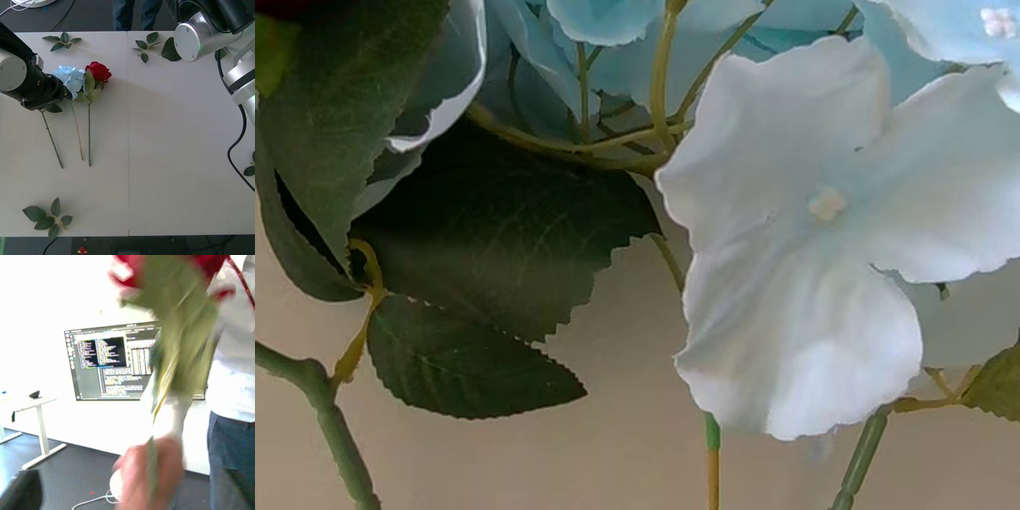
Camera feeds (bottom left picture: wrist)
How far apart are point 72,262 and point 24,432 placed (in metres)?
2.754

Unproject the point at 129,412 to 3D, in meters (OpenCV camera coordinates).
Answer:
(0.019, 0.310, 2.191)

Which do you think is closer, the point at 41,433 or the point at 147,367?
the point at 147,367

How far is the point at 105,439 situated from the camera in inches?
97.48

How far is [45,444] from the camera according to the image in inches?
101.76

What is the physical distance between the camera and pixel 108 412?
234.6cm

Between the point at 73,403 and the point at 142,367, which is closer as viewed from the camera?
the point at 142,367

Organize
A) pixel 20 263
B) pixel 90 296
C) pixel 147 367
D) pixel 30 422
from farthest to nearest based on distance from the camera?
pixel 30 422 → pixel 20 263 → pixel 90 296 → pixel 147 367

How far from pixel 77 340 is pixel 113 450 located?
1374mm

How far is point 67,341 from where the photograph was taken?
68.90 inches

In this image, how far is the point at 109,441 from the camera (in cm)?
245.5

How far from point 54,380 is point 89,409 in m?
0.589

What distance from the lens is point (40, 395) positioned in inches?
110.05

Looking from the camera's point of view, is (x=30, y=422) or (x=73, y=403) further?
(x=30, y=422)

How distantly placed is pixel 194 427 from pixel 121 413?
76.3cm

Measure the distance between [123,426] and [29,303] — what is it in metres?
1.898

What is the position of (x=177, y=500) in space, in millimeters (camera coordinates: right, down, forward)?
(396, 932, 1686)

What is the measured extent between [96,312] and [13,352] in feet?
5.336

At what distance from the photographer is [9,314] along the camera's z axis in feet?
9.132

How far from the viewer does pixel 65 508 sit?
68.39 inches

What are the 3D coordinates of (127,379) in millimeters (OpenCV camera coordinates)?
(-2, -26, 1739)

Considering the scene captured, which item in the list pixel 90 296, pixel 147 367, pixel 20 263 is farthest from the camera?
pixel 20 263

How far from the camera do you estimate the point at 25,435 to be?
11.028ft
